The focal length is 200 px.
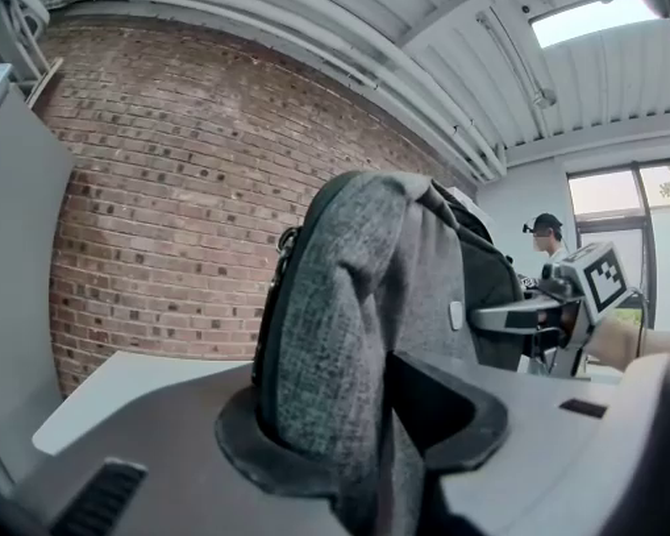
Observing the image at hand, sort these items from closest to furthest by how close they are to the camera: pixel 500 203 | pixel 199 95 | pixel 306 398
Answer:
1. pixel 306 398
2. pixel 199 95
3. pixel 500 203

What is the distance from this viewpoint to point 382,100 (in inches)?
49.55

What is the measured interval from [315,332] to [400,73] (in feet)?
6.073

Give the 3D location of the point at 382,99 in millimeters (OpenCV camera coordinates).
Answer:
(350, -1352, 1243)

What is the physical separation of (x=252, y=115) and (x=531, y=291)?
1304 millimetres

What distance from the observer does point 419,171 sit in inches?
60.72

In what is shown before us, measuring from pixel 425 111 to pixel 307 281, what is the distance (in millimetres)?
1836

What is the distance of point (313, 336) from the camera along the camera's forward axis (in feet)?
0.230

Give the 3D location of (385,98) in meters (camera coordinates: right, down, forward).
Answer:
(0.355, -1.304, 1.181)

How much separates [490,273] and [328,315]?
0.173 meters

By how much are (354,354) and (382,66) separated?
1.652 m

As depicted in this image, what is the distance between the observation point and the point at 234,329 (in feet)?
2.923

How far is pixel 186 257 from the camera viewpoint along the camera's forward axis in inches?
30.81

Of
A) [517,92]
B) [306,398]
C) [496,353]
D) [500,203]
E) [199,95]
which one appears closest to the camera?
[306,398]

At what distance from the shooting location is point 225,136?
0.819 meters

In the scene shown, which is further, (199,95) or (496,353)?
(199,95)

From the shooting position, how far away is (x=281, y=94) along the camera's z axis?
930mm

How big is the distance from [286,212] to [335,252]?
0.995m

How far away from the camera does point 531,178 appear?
156.4 centimetres

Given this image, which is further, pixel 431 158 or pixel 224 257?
pixel 431 158

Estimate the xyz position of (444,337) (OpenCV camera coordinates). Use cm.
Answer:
(7.6, 5.1, 12.5)

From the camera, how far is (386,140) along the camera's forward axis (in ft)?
4.424

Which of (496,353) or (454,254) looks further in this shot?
(496,353)
